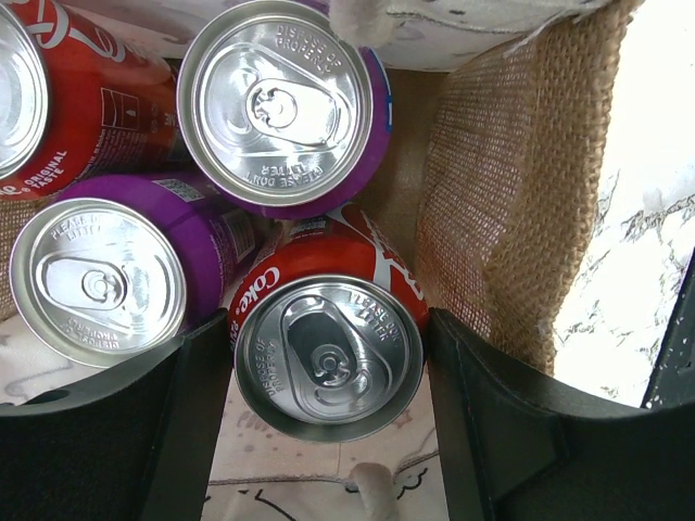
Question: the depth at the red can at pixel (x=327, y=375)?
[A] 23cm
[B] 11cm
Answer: [B] 11cm

